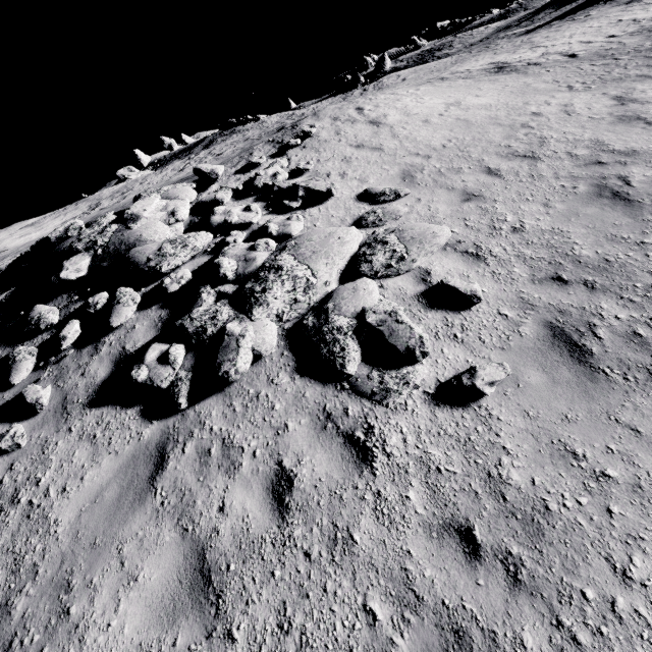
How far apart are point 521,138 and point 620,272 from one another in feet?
19.2

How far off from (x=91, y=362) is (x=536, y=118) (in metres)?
13.2

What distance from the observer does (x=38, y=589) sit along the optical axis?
3.88m

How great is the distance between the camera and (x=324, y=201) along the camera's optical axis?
8.41 metres

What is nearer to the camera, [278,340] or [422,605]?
[422,605]

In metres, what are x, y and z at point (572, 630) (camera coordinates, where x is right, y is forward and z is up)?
(1.94, 2.58, -2.40)

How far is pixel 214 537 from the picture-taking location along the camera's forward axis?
3.74m

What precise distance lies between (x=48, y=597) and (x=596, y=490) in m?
6.05

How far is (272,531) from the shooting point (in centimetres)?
365

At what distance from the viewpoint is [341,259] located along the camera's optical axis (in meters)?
6.25

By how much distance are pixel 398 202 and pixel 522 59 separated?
18988 millimetres

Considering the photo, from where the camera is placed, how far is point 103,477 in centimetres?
469

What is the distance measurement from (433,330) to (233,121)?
4862 centimetres

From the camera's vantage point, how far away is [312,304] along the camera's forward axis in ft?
19.0

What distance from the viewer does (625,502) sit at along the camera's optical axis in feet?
9.93

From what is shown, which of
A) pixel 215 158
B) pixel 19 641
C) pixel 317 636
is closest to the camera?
pixel 317 636

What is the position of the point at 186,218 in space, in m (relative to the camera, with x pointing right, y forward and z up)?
(-3.68, 8.63, 2.85)

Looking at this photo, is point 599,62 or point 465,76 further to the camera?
point 465,76

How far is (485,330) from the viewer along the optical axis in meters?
4.85

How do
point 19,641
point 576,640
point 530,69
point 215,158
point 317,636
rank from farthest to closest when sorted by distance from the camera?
point 215,158, point 530,69, point 19,641, point 317,636, point 576,640

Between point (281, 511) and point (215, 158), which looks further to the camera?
point (215, 158)

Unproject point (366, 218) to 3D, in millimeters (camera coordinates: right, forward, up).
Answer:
(894, 7242, 2388)

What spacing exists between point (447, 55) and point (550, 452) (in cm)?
6462
